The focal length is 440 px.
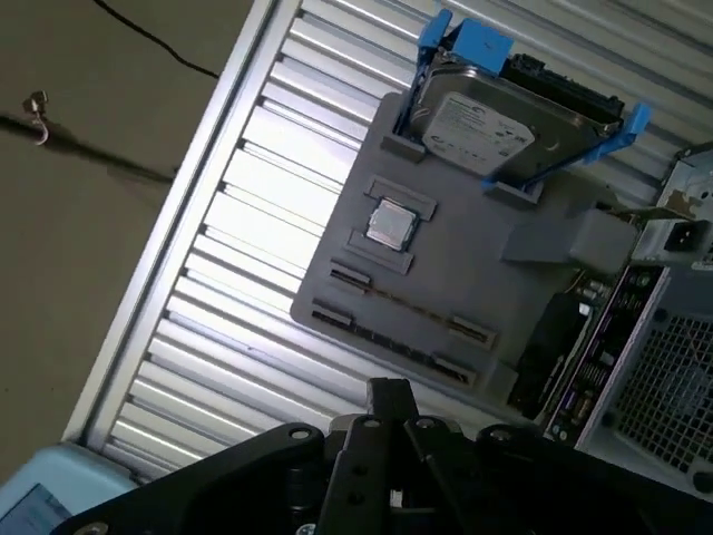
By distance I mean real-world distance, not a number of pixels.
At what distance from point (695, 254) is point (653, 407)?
4.84 inches

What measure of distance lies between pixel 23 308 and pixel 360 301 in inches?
46.83

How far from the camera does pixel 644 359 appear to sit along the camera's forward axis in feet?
0.99

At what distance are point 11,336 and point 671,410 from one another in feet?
4.69

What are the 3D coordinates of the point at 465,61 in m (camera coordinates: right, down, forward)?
(0.052, -0.102, 0.212)

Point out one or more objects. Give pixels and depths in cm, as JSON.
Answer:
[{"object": "flat dark slab", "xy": [546, 347], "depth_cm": 31.6}]

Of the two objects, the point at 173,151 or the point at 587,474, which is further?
the point at 173,151

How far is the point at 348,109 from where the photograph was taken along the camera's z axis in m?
0.37

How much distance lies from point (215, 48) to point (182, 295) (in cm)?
98.6

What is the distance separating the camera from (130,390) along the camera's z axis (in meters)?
0.37

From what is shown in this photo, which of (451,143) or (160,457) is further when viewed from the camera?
(160,457)

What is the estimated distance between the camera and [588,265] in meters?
0.23

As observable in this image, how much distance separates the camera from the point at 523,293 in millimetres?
367

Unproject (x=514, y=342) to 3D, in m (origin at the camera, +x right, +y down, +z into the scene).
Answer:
(0.131, 0.059, 0.368)

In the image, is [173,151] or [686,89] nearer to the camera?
[686,89]

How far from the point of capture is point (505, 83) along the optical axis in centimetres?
21.6

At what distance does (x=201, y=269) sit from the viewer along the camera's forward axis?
0.37 meters

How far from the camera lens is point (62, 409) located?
45.99 inches
